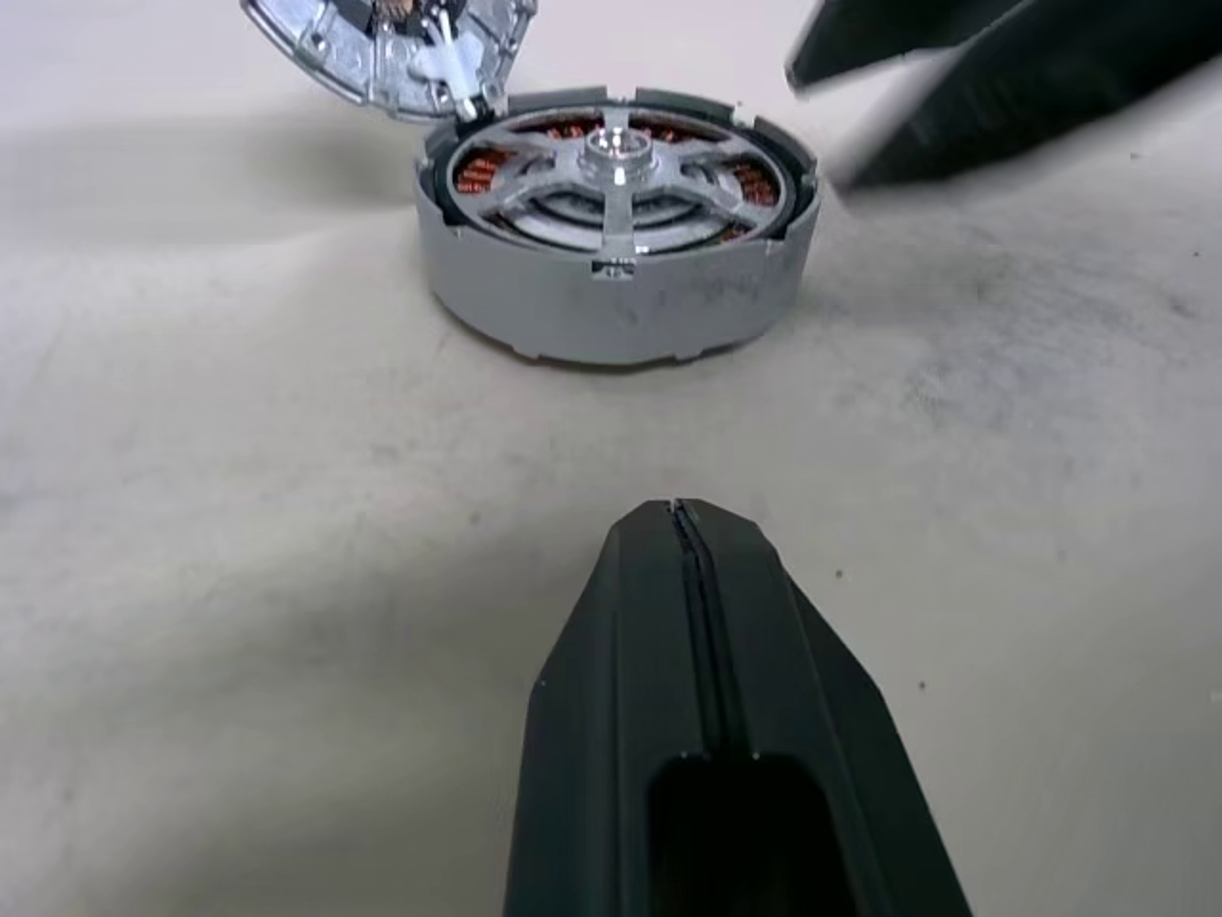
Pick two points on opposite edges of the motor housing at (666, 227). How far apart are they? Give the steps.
True span ≈ 8.6 cm
Endpoints: (421, 227), (814, 227)
Apparent span = 814 − 421 = 393 px
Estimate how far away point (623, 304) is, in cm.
15.1
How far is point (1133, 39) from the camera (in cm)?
9.9
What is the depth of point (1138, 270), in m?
0.205
